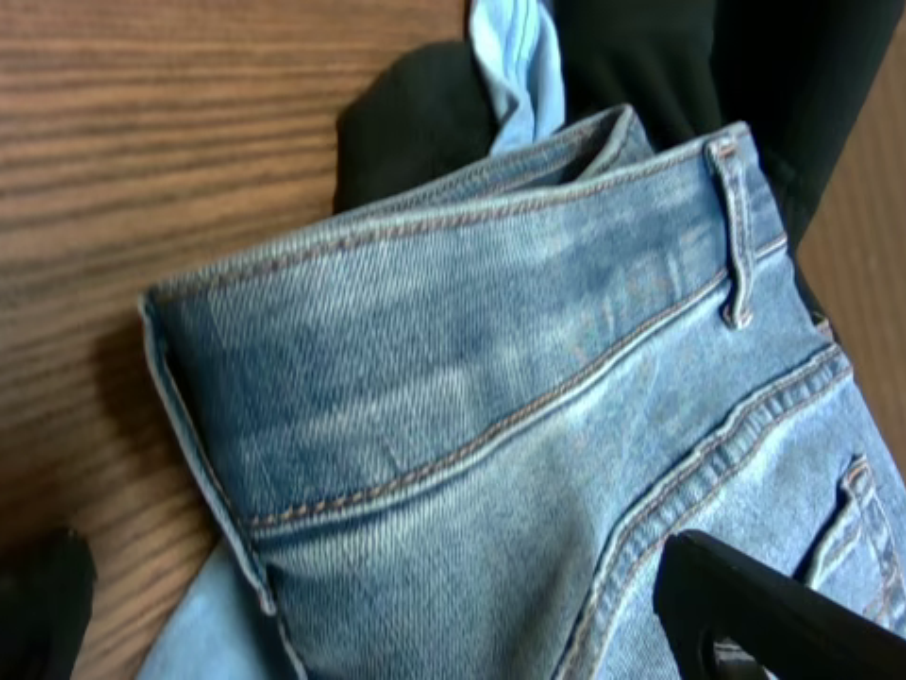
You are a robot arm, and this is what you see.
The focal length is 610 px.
Suppose someone nudged the pocket closer to the gripper. In the camera's view, would it shift right or left? left
For someone behind the camera facing the same way, is the pocket on their left-hand side? no
